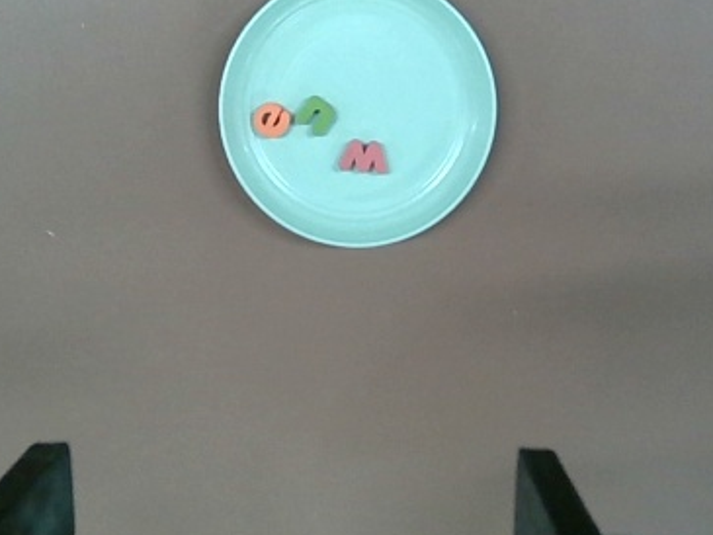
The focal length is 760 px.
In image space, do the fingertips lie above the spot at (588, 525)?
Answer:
Yes.
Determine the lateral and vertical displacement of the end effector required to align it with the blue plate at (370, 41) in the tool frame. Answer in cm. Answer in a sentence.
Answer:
The sideways and vertical offset from the gripper's axis to the blue plate at (370, 41) is 2.9 cm to the right and 12.2 cm up.
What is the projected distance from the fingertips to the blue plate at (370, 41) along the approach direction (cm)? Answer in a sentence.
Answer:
Only counting the approach direction, the blue plate at (370, 41) is forward of the fingertip plane by 40.3 cm.
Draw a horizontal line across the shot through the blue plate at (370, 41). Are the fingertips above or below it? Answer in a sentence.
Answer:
The fingertips appear below the blue plate at (370, 41) in the shot.
